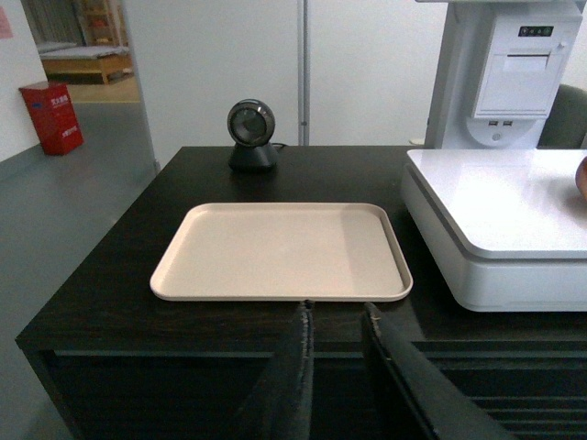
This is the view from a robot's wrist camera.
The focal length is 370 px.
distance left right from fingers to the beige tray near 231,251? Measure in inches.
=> Left 4.0 in.
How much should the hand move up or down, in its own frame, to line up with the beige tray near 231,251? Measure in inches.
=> Down 8.3 in.
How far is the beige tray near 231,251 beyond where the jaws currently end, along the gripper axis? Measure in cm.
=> 33.8 cm.
